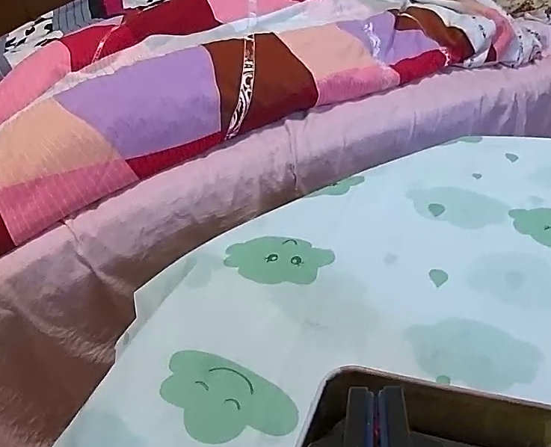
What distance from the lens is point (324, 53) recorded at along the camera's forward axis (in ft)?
2.763

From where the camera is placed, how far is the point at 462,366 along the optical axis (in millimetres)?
205

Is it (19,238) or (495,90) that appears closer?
(19,238)

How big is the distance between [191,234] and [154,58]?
326mm

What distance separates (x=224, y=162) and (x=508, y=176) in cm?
47.0

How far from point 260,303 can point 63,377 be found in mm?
544

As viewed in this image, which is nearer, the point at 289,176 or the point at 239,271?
the point at 239,271

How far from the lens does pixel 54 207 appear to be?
61.1 cm

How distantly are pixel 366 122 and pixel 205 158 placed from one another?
296 mm

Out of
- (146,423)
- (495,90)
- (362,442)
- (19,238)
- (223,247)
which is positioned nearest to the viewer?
(362,442)

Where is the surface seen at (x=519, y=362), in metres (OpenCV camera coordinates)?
(0.122, 0.069, 0.200)

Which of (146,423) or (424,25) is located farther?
(424,25)

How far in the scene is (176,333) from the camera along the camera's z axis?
0.237 meters

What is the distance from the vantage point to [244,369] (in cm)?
21.4

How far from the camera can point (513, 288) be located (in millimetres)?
238

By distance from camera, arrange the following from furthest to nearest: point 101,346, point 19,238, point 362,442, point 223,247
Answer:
point 101,346
point 19,238
point 223,247
point 362,442

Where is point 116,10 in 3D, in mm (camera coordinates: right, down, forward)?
(-642, -819, 1570)

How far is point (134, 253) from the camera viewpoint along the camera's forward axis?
641mm

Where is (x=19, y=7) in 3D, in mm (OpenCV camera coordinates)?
(-1657, -1368, 2333)

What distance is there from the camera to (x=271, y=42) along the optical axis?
0.825 meters

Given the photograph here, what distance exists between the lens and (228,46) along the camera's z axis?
78.6 centimetres

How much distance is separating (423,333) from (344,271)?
0.198 ft

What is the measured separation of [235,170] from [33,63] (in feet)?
1.739
